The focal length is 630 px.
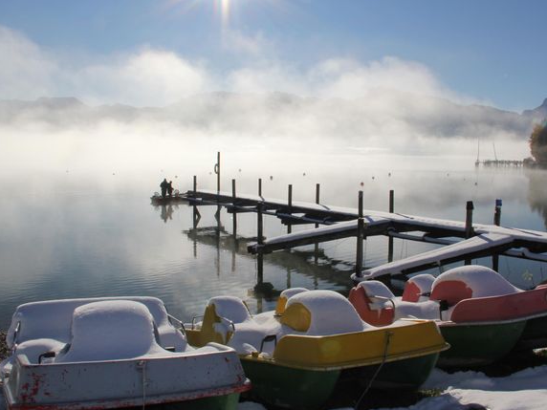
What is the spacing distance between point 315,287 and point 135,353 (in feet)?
47.2

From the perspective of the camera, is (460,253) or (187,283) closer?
(460,253)

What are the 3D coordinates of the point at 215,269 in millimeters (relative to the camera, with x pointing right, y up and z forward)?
(-2191, -2430, 23840)

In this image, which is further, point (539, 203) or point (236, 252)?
point (539, 203)

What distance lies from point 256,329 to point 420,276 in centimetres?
377

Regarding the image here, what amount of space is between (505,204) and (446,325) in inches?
1894

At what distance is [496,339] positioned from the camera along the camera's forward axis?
9.34 m

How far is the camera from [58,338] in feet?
29.1

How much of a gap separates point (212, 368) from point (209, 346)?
2.74 feet

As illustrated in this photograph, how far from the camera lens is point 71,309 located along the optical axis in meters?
9.30

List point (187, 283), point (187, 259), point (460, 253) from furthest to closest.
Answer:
point (187, 259)
point (187, 283)
point (460, 253)

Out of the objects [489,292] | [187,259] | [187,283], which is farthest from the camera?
[187,259]

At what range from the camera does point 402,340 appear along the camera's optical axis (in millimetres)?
7937

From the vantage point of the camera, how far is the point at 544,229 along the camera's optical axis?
1399 inches

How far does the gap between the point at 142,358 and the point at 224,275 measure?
16358mm

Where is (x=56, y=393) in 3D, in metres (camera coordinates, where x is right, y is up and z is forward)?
(-2.06, -1.79, 6.01)

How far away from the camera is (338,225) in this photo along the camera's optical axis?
21.9 meters

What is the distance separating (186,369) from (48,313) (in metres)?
3.78

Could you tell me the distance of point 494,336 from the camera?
931cm

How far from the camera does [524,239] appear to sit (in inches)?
724

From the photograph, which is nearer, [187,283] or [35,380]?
[35,380]

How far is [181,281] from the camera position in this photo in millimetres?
21139

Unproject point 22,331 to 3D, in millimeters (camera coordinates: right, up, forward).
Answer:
(-3516, -1769, 8867)
